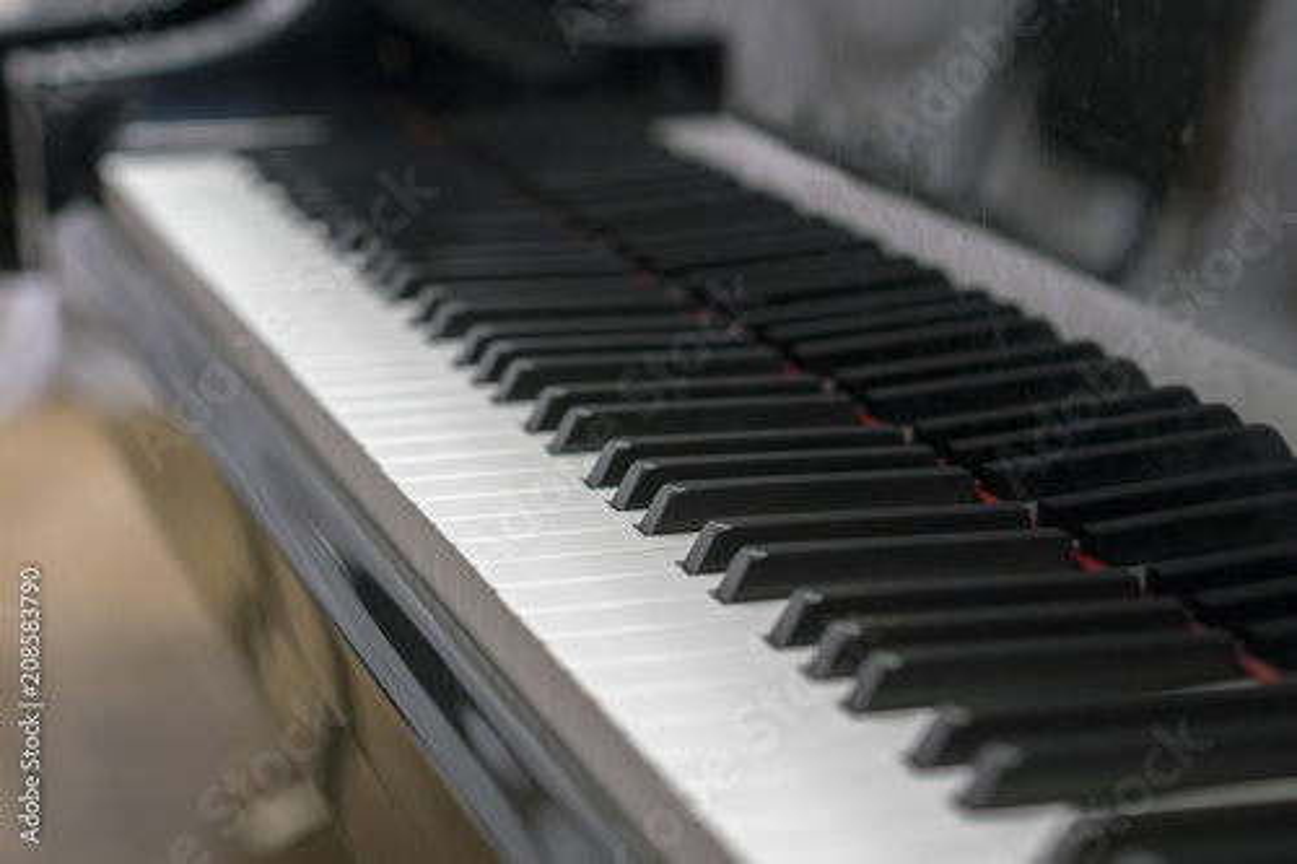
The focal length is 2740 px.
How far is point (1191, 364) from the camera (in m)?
0.730
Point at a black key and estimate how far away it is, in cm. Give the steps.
Pixel: (1041, 668)
Edges: (859, 683), (1233, 652)
Size in the image = sqrt((1233 - 859)^2 + (683 - 652)^2) = 375 px
Physical size: about 8.4 cm
Depth = focal length * physical size / size in the image = 2740 * 8.4 / 375 = 61.4 cm
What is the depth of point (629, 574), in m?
0.685
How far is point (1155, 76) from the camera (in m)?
0.753
